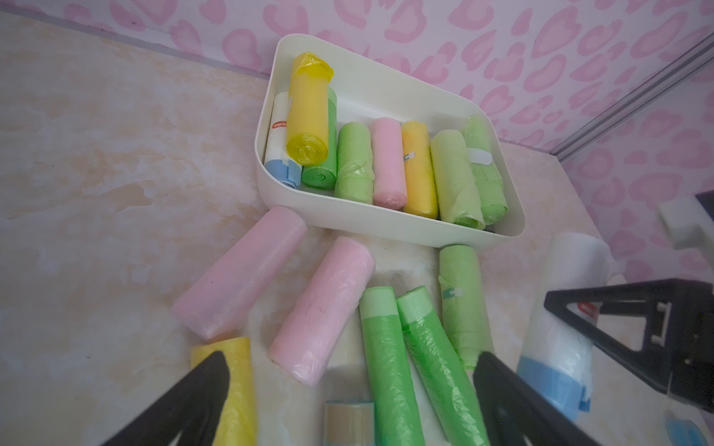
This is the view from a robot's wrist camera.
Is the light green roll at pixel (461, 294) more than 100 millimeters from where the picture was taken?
yes
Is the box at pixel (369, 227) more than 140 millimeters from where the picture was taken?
yes
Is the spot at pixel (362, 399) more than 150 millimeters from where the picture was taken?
yes
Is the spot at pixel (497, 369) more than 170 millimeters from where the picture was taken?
no
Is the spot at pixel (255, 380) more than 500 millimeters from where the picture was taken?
no
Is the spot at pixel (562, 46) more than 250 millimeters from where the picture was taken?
yes
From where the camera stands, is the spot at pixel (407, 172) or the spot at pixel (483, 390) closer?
the spot at pixel (483, 390)
